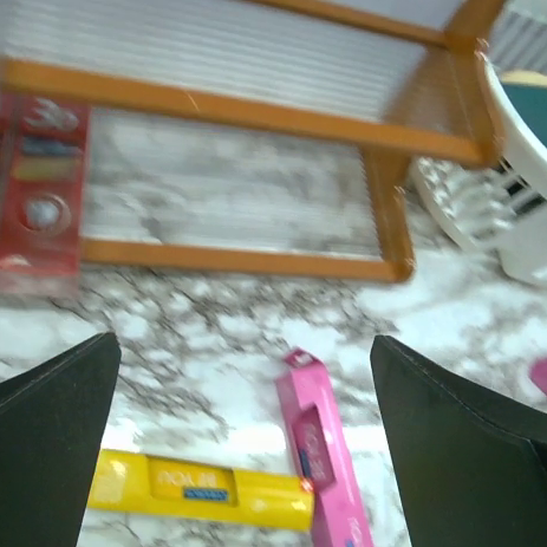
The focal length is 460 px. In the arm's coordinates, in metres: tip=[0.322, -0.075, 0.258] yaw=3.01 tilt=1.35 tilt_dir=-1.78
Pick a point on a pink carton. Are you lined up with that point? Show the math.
Pink carton: at (340, 532)
Going straight down, the gripper lands at: (156, 447)
Offset right in the picture ≈ 0.134 m
Offset up in the picture ≈ -0.059 m
Picture right, in the arm's axes = (cos(yaw), sin(yaw)) = (cos(3.01), sin(3.01)) = (-0.991, 0.131)
Picture up, in the arm's axes = (-sin(yaw), cos(yaw)) = (-0.131, -0.991)
Move = offset right × picture right + offset up × picture up = 0.134 × (-0.991, 0.131) + (-0.059) × (-0.131, -0.991) = (-0.125, 0.076) m
New position = tip + move = (0.322, -0.075) + (-0.125, 0.076) = (0.197, 0.001) m
Distance to move = √((-0.125)² + 0.076²) = 0.146 m
Lined up (within 0.02 m)? 0.146 ≥ 0.02, so no
